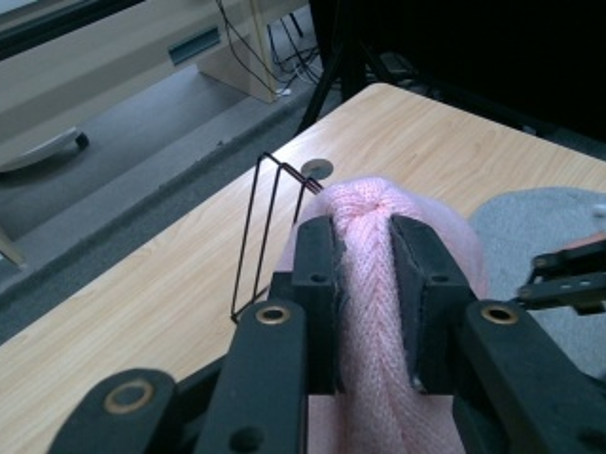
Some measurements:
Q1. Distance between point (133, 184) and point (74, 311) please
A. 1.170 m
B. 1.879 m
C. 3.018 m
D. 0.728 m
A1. A

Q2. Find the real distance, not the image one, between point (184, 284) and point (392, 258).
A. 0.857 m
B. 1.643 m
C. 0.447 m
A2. C

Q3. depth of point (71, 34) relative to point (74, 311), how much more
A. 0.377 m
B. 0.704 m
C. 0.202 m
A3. B

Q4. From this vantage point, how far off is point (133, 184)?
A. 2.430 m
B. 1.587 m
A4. B

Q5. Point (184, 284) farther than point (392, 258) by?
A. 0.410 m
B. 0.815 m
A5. A

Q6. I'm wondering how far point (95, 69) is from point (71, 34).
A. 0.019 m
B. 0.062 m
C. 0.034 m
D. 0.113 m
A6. D

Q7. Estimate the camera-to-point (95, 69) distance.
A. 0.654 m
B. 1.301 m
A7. B

